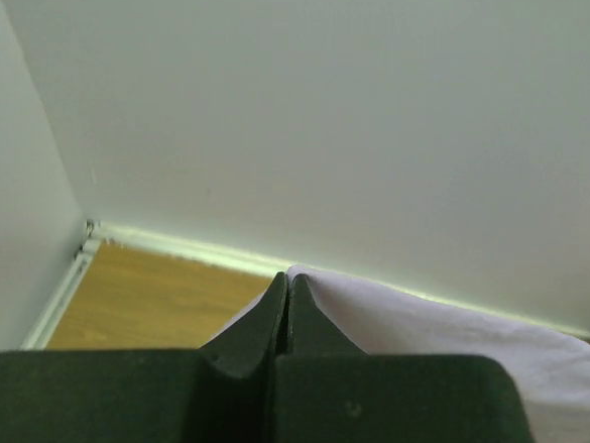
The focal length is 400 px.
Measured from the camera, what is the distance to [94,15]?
41.1 cm

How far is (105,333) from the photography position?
1.857 feet

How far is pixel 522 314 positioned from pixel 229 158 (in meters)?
0.620

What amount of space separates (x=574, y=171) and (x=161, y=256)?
0.608 meters

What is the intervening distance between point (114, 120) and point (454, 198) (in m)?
0.460

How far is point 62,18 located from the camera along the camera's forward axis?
1.372 ft

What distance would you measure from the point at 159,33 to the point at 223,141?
0.143 m

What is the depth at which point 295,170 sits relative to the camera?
536mm

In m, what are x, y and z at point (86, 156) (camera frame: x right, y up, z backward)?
(-0.295, 0.091, -0.567)

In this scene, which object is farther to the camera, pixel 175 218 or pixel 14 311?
pixel 175 218

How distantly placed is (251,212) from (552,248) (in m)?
0.466

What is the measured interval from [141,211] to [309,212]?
10.77 inches

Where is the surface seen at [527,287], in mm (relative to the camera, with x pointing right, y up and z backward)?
(410, -115, -673)

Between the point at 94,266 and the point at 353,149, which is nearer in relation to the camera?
the point at 353,149

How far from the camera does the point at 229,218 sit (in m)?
0.632

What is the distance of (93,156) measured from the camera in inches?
22.24

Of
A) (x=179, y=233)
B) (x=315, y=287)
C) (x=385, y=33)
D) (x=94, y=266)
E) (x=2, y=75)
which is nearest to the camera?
(x=315, y=287)

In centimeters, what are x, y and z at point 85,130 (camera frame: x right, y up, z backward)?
(-27.7, 12.0, -53.0)

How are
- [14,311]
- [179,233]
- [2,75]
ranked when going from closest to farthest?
1. [2,75]
2. [14,311]
3. [179,233]

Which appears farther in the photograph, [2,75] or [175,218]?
[175,218]

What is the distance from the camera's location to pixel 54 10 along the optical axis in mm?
413

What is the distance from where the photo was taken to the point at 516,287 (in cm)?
67.8

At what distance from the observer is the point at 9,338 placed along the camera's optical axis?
53.4 centimetres
